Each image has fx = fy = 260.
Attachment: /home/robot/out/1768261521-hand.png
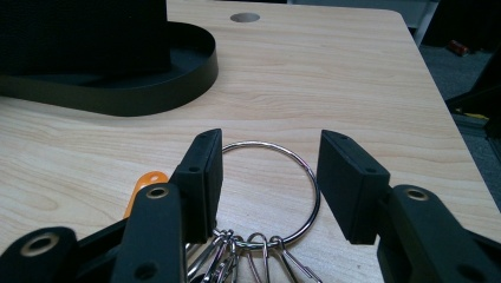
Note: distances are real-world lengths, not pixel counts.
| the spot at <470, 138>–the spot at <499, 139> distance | 9.1 centimeters |
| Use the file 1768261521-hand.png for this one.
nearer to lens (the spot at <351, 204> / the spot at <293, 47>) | The spot at <351, 204> |
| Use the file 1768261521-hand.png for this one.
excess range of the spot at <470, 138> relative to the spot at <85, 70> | 84.7 centimeters |
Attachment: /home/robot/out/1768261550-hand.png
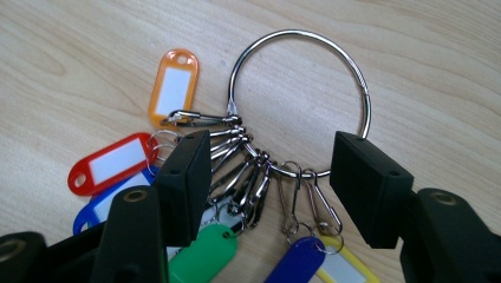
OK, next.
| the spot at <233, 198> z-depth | 13.2 centimeters |
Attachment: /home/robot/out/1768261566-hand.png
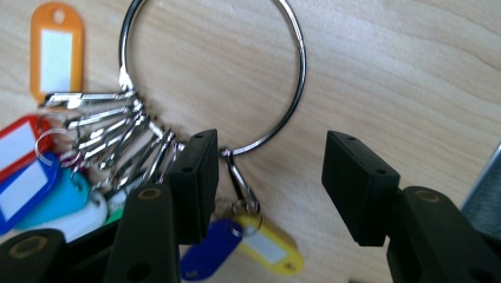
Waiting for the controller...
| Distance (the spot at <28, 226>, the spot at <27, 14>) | 9.7 centimeters |
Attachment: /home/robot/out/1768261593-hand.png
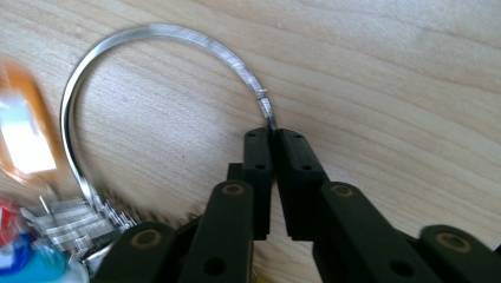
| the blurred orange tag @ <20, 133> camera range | 10.3 centimeters |
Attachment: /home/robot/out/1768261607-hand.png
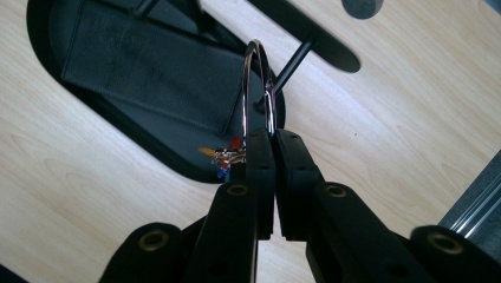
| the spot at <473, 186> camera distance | 104.0 centimeters |
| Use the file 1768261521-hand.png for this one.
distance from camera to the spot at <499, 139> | 107.0 centimeters |
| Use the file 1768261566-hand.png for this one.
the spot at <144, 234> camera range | 5.4 centimeters |
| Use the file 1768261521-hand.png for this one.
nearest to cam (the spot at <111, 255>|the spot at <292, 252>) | The spot at <111, 255> |
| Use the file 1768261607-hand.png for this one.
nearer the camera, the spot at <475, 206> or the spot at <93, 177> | The spot at <93, 177> |
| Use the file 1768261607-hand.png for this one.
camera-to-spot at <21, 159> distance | 30.0 centimeters |
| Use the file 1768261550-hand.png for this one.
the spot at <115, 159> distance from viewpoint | 13.0 centimeters |
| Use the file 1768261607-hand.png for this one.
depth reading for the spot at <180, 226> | 31.2 centimeters |
